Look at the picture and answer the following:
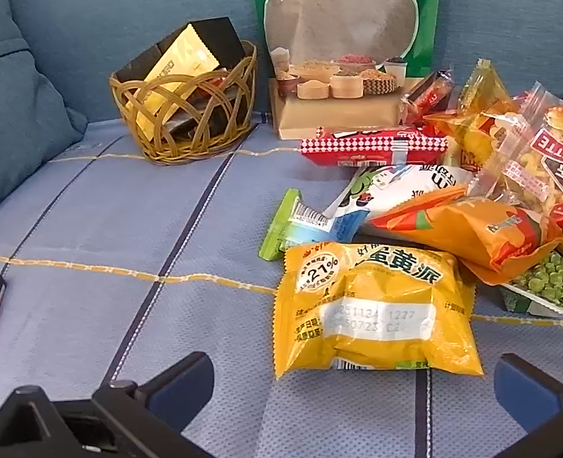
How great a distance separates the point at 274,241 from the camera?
0.875ft

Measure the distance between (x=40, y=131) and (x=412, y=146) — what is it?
16.16 inches

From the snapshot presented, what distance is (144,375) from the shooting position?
210 millimetres

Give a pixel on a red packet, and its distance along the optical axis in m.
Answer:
[372,147], 0.278 m

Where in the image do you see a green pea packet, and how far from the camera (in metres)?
[545,284], 0.188 metres

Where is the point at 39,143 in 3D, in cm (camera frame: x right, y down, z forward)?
(-28.2, -10.0, 43.4)

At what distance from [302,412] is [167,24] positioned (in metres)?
0.424

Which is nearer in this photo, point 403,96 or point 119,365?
point 119,365

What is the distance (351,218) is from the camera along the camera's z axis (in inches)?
9.83

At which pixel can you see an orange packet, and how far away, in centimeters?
(476, 229), 17.3 centimeters

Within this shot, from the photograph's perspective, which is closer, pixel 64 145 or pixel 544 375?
pixel 544 375

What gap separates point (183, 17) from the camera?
428 millimetres

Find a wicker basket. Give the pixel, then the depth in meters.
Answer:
[185, 113], 0.362 meters

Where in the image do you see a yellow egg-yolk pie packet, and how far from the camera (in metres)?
[375, 311], 0.178 metres

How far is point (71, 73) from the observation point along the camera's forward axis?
48.9cm

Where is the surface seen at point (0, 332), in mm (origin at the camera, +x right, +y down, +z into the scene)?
(-202, 66, 251)

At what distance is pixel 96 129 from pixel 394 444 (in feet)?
1.616

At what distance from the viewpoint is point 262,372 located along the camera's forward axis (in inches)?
8.02

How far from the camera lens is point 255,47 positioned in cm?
38.2

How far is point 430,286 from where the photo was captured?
178 mm

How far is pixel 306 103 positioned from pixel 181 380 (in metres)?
0.300

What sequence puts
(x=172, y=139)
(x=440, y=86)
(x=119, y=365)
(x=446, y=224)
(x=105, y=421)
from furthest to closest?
(x=172, y=139) > (x=440, y=86) > (x=119, y=365) > (x=446, y=224) > (x=105, y=421)
